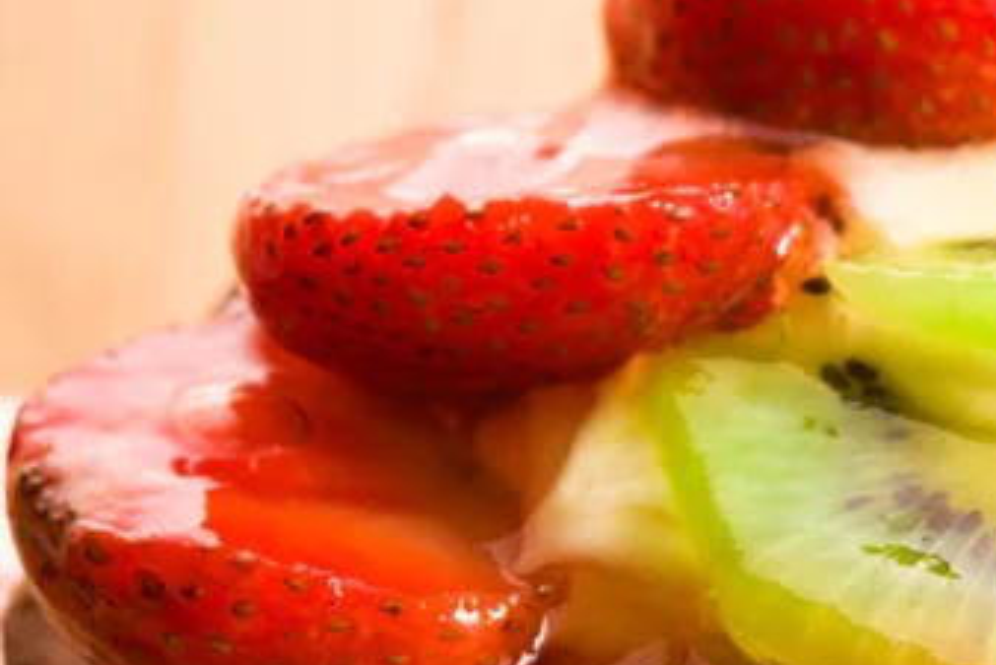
Let me know the depth of the red strawberry at [524, 246]. I need it in centimeters. A rough figure will do. Number only. Answer: 19
Looking at this photo, what's the depth of the spot at [704, 252], in centimeters? A rough figure will do. Number only. Answer: 19
Give me the depth of the spot at [690, 486]. I need it in centimeters. A rough figure will do. Number only. Answer: 19
Depth estimate for the spot at [740, 580], please. I need it in centimeters. A rough figure will do. Number only. Answer: 18
